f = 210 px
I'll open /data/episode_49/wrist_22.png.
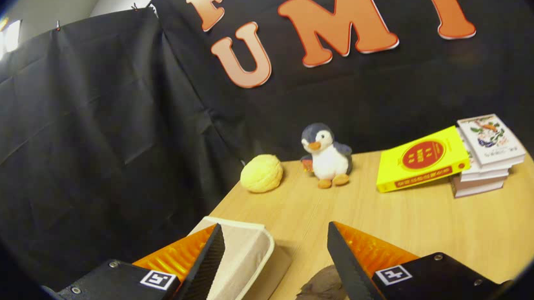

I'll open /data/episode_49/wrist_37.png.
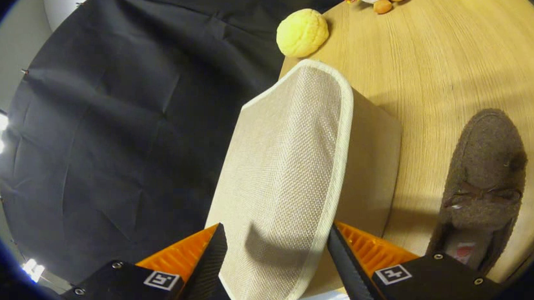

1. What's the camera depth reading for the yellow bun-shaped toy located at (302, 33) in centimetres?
Approximately 48.3 centimeters.
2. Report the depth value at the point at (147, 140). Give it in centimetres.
Looks like 79.5 centimeters.
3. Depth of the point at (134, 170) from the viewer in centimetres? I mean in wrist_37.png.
The camera is 75.6 centimeters from the point at (134, 170).
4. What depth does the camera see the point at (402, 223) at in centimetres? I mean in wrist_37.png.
23.6 centimeters from the camera.
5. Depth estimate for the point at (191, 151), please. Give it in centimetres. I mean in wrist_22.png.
Close to 117.1 centimeters.
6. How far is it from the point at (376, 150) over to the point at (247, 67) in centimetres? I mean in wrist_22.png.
Looks like 70.7 centimeters.
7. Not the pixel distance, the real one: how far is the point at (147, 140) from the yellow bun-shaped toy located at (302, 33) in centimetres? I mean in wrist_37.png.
Roughly 75.0 centimeters.
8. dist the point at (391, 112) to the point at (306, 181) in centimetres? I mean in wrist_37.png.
They're about 26.9 centimeters apart.
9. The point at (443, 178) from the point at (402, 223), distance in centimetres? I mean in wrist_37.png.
They're about 9.3 centimeters apart.
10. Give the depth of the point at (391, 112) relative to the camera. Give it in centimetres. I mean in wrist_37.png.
30.8 centimeters from the camera.
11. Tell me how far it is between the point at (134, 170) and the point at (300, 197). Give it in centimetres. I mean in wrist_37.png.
Looks like 84.7 centimeters.
